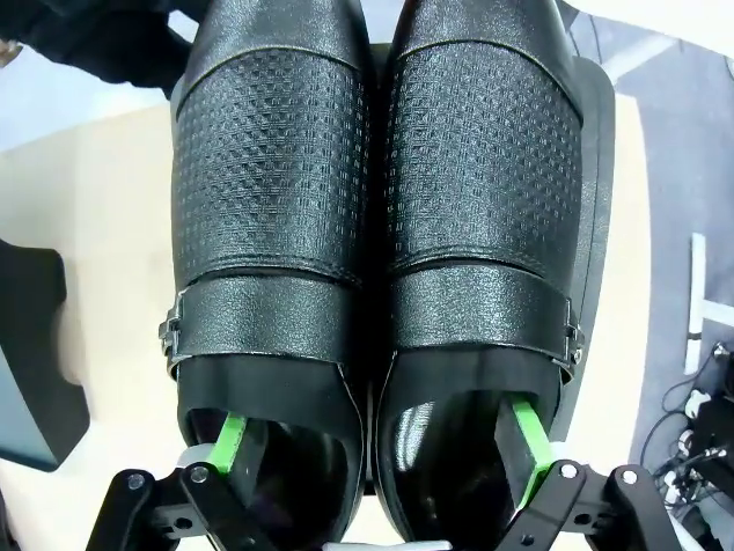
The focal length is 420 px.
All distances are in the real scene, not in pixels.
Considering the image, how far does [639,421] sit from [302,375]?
153.4 cm

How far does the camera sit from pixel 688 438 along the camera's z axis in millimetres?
1137

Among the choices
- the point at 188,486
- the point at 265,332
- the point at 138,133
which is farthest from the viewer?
the point at 138,133

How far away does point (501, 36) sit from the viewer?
0.367ft

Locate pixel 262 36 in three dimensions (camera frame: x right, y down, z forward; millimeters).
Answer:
(-32, -72, 110)

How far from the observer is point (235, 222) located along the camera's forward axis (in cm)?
11.0

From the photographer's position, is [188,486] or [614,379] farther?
[614,379]

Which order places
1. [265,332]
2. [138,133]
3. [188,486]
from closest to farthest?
[188,486]
[265,332]
[138,133]

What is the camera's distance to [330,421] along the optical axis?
0.105 m

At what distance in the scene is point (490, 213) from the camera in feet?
0.353

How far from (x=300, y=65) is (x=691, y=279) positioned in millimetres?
1508

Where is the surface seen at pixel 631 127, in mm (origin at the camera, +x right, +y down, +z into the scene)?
(219, -124, 285)

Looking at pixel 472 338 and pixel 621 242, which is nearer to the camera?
pixel 472 338

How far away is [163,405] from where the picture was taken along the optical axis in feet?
1.019

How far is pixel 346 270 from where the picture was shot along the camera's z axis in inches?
4.50

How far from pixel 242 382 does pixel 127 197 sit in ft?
0.884

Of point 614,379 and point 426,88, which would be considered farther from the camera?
point 614,379

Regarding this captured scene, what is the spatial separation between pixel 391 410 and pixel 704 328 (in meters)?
1.580

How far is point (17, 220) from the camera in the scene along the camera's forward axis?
301 mm

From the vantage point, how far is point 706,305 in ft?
3.639

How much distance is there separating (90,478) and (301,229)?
0.398m

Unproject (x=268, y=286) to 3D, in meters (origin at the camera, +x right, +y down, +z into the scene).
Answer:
(-0.026, 0.003, 0.106)
